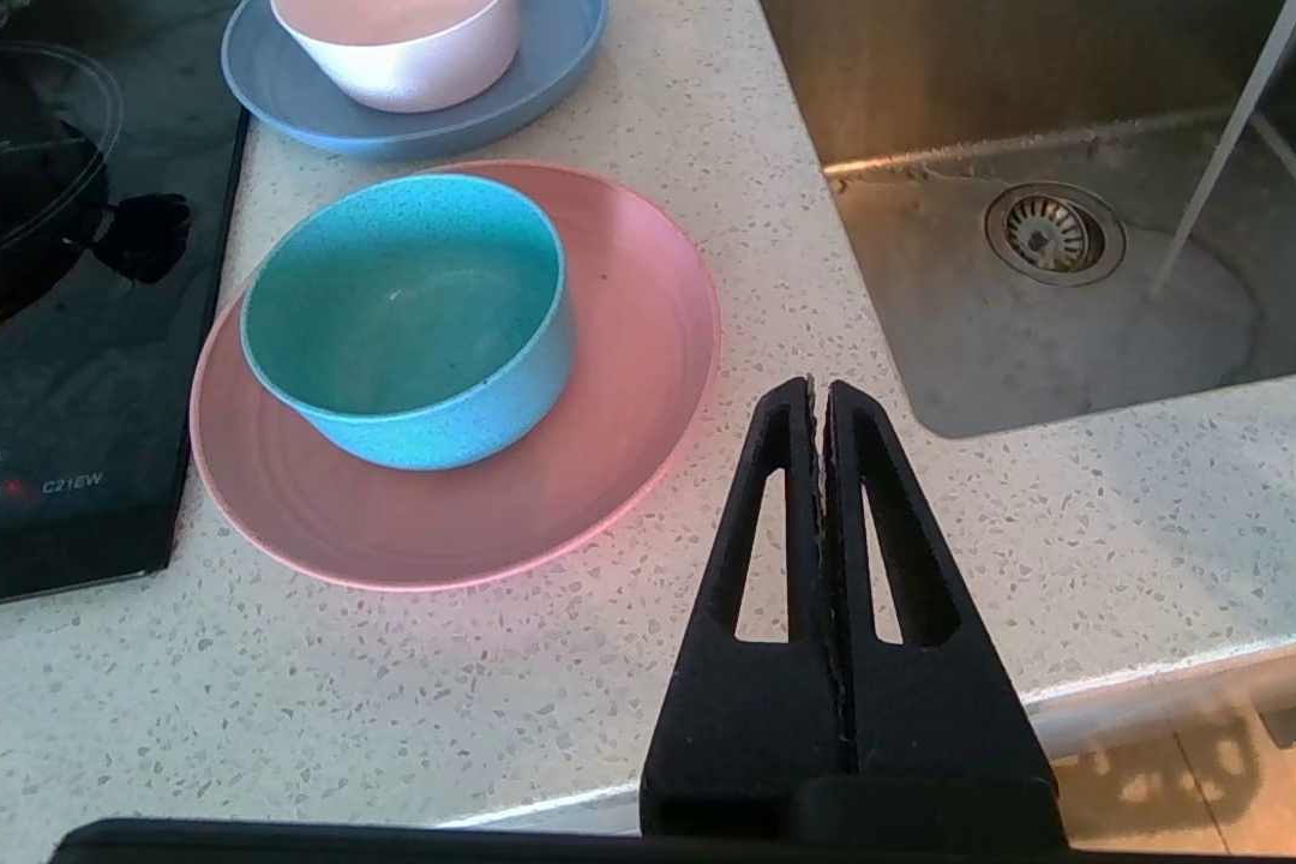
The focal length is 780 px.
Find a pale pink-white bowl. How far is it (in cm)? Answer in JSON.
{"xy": [414, 55], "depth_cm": 36.8}
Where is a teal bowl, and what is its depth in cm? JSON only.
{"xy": [409, 331], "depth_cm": 32.7}
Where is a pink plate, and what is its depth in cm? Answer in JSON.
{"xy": [382, 529], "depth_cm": 29.2}
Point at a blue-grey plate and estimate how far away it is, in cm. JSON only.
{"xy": [276, 79], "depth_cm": 39.6}
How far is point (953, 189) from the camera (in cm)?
70.8
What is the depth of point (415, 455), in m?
0.27
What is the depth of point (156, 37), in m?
0.44
